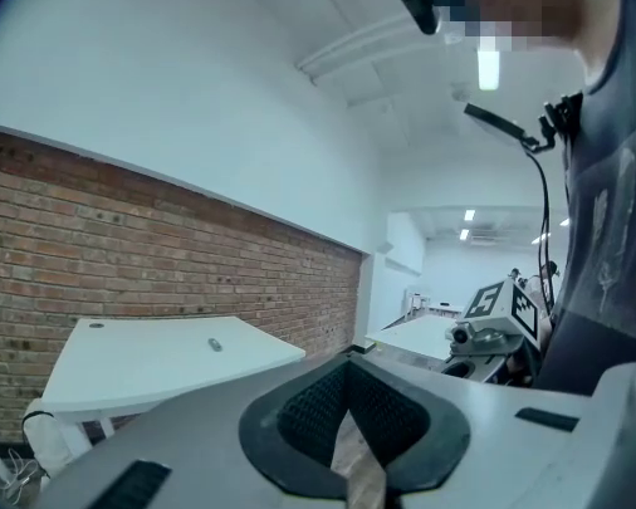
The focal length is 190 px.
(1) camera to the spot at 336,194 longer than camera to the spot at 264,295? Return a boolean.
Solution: true
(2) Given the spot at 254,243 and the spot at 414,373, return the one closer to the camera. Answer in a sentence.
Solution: In the depth comparison of the spot at 254,243 and the spot at 414,373, the closer one is the spot at 414,373.
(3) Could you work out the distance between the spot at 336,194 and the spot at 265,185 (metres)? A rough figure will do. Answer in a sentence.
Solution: Measured point to point, the spot at 336,194 and the spot at 265,185 are 0.8 m apart.
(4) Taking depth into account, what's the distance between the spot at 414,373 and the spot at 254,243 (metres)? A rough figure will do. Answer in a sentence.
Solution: The estimated distance from the spot at 254,243 to the spot at 414,373 is 1.3 m.
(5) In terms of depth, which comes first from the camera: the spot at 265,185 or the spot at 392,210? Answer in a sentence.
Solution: Of the spot at 265,185 and the spot at 392,210, nearest the camera position is the spot at 265,185.
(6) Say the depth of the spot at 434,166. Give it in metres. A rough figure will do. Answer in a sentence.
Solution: Relative to the camera, the spot at 434,166 sits at a depth of 2.2 m.
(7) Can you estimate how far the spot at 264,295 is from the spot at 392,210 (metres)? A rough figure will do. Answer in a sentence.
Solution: As the crow flies, the spot at 392,210 to the spot at 264,295 is 2.0 m.
